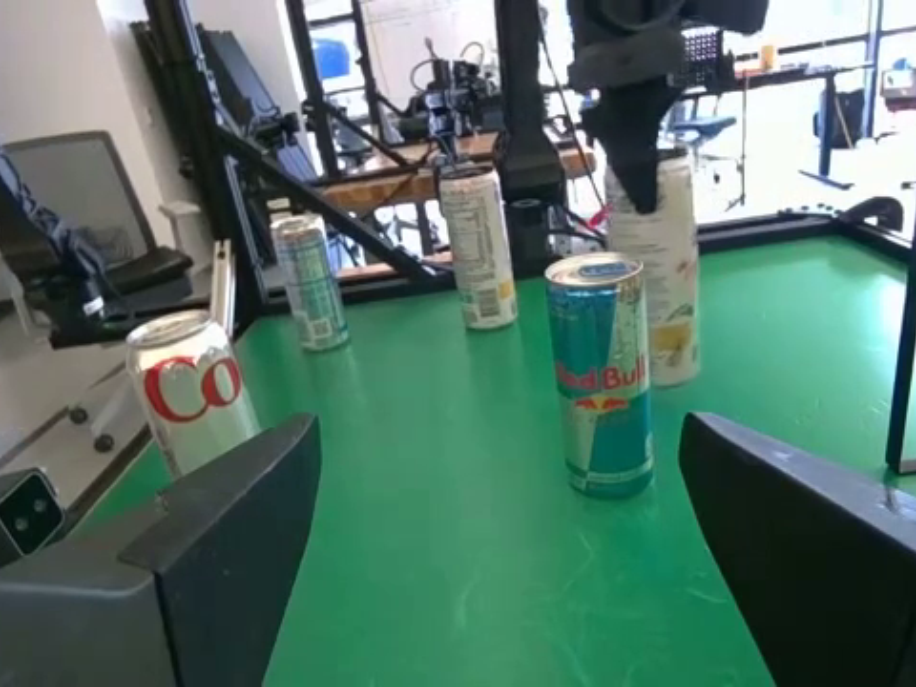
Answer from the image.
Is the blue can leftward or rightward of the gripper? Return JSON.
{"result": "right"}
Moving forward 0.5 metres along where it's aimed, does the hand stay short of the blue can? Return JSON.
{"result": false}
